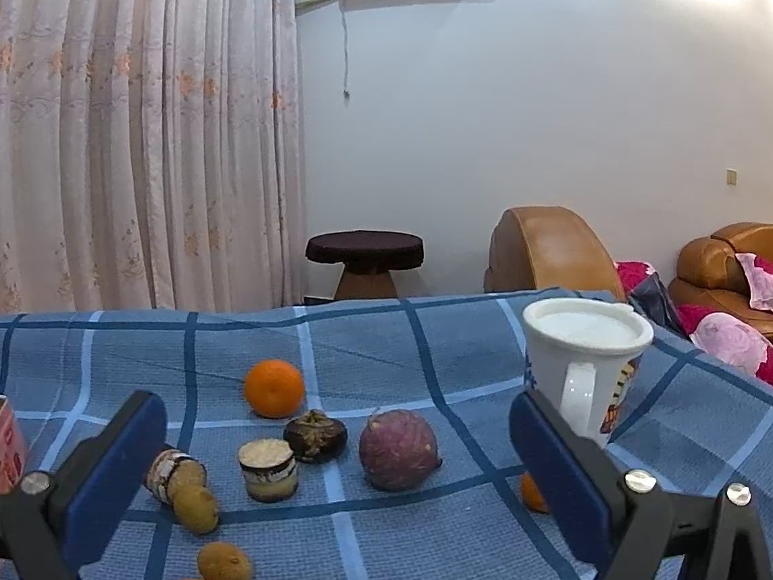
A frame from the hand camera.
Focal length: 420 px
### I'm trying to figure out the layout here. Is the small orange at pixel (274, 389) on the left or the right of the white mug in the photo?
Left.

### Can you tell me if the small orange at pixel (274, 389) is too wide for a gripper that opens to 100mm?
Nope.

